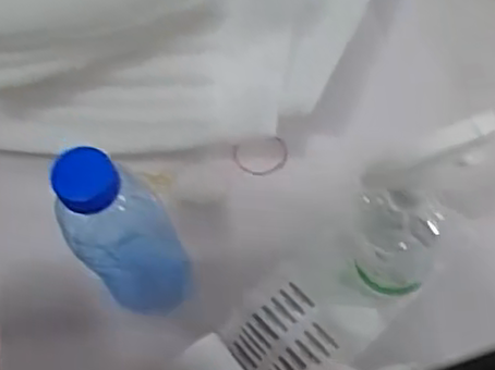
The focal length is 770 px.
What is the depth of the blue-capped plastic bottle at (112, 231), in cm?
59.3
